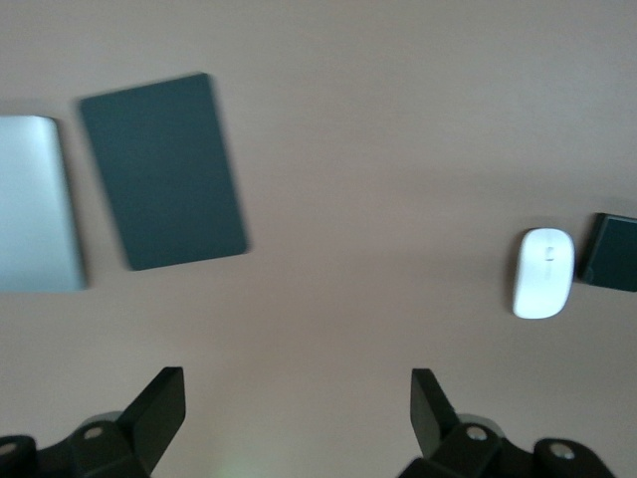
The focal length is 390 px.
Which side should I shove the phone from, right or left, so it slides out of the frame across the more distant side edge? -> Right
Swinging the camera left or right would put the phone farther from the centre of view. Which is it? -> Left
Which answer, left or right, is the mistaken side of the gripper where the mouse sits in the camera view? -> Left
